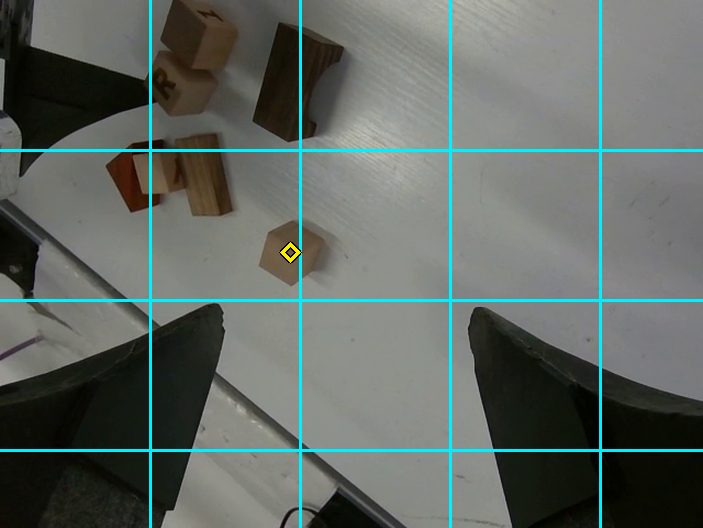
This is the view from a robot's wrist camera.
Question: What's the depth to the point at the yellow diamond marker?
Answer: Roughly 0.292 m.

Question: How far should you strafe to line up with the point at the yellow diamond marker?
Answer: Roughly 0.043 m left.

